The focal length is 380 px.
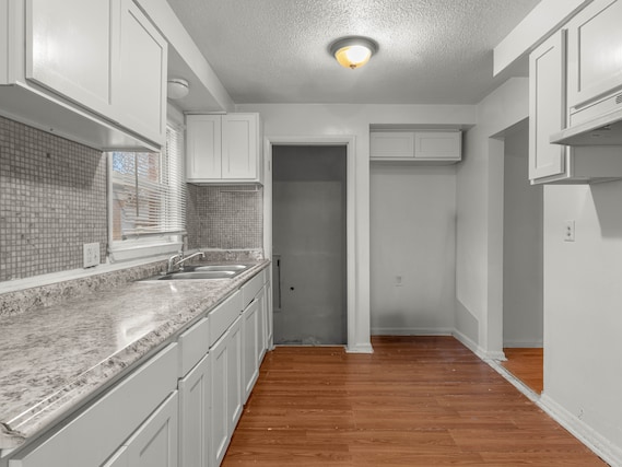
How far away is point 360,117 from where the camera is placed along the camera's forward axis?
3.70 m

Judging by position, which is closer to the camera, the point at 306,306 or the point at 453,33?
the point at 453,33

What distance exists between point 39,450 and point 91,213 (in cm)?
146

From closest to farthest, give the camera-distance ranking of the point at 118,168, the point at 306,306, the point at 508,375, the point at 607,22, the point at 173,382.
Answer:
the point at 173,382 < the point at 607,22 < the point at 118,168 < the point at 508,375 < the point at 306,306

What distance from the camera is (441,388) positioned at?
282 cm

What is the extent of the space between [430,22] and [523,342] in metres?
3.15

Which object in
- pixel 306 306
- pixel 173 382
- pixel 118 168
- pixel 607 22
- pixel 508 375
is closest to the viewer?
pixel 173 382

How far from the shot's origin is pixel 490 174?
345 cm

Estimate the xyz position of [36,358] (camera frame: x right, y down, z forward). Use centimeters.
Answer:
(-60, 27, 83)

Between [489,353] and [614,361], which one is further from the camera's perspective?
[489,353]

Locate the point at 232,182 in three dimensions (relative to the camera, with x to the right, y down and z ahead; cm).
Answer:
(-69, -45, 331)

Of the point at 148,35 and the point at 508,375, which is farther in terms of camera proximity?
the point at 508,375

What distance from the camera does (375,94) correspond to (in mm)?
3438

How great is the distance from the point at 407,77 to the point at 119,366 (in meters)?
2.96

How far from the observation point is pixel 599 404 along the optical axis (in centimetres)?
202

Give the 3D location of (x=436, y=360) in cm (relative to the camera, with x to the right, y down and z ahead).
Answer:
(113, 114, 344)

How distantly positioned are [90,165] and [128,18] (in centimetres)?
72

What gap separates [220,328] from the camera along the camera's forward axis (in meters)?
1.79

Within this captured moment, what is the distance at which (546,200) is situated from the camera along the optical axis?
2536mm

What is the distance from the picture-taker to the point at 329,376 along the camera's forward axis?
3.05 meters

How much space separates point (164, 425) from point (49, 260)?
87 cm

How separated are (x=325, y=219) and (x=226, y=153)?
1.73m

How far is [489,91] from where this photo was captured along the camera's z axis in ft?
11.1
